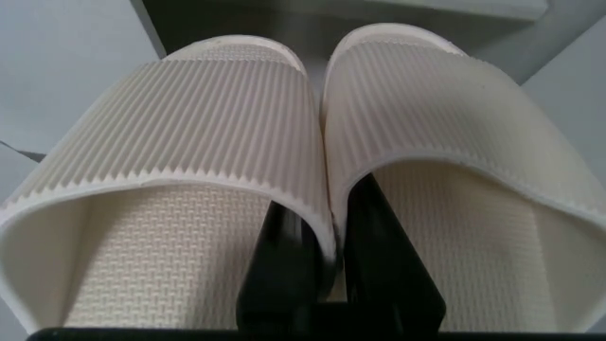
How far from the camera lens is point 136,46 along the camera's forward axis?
0.631 feet

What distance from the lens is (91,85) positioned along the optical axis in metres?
0.23

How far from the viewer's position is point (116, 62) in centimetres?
20.3
